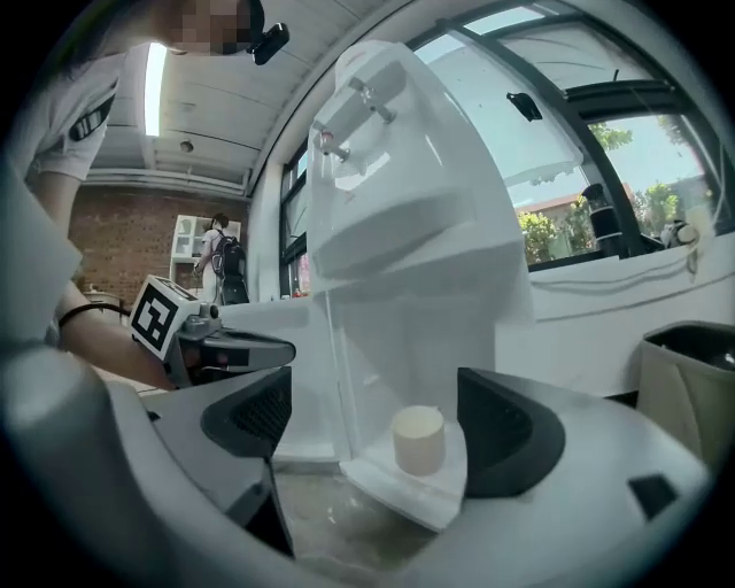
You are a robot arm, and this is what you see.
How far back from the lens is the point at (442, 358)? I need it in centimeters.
34 cm
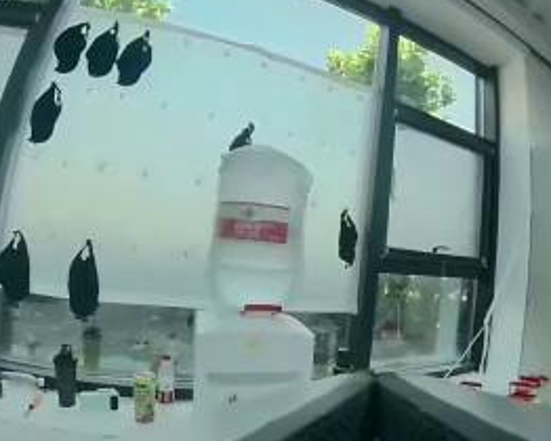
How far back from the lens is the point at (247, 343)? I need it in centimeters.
81 cm
